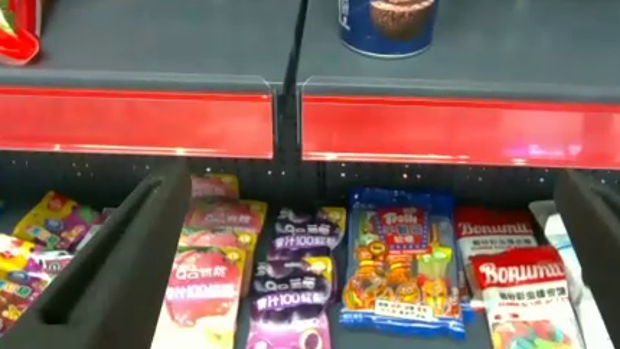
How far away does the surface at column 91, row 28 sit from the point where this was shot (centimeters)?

36 centimeters.

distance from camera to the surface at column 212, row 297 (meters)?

0.61 meters.

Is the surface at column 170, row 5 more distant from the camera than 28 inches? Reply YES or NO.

NO.

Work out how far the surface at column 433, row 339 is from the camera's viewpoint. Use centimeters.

59 centimeters.

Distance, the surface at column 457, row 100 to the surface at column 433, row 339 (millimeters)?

406 millimeters.

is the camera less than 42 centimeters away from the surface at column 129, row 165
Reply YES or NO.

NO.

